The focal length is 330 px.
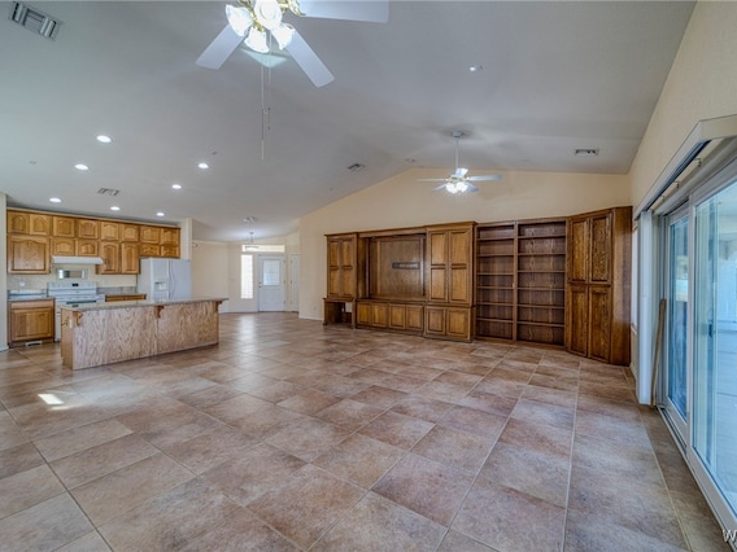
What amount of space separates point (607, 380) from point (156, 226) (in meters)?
9.91

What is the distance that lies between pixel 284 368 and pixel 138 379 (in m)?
1.90

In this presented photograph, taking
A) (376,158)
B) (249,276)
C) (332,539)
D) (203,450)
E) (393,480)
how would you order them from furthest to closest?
(249,276)
(376,158)
(203,450)
(393,480)
(332,539)

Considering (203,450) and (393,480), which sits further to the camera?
(203,450)

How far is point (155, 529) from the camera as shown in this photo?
6.08 feet

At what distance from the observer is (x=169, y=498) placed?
6.93 ft

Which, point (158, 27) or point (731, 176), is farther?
point (158, 27)

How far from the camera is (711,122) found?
59.0 inches

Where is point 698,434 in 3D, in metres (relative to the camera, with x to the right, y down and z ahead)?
(2.41, 1.16, 2.30)

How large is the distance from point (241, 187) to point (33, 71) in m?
3.79

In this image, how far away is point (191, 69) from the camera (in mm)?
3545

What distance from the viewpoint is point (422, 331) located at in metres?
7.41

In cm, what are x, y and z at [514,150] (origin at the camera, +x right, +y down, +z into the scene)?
(231, -197, 509)

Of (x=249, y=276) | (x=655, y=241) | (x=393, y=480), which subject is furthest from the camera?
(x=249, y=276)

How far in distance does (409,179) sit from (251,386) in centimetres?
584

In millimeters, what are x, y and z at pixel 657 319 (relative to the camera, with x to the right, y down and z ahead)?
(3144, 474, 3451)

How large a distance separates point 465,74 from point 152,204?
7.21 meters

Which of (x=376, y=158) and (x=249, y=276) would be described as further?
(x=249, y=276)

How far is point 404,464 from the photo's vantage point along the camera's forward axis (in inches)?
95.9

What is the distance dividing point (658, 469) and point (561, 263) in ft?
14.4

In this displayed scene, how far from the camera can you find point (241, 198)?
777 cm

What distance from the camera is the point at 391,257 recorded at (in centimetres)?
843

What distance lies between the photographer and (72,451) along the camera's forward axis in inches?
107
